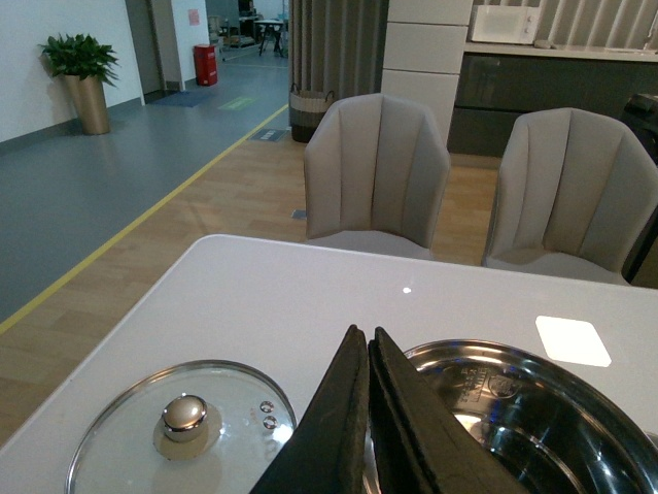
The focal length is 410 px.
i need the depth for the surface at (207, 313)
Reply in plain English.
=> Maybe 665 millimetres.
i need the depth for the surface at (602, 357)
Reply in plain English.
=> Maybe 604 millimetres.
i need the depth for the surface at (451, 361)
Reply in plain English.
=> Maybe 390 millimetres.
i need the depth for the surface at (546, 368)
Reply in plain English.
=> Maybe 381 millimetres.
i need the depth for the surface at (534, 121)
Reply in plain English.
=> Maybe 1292 millimetres.
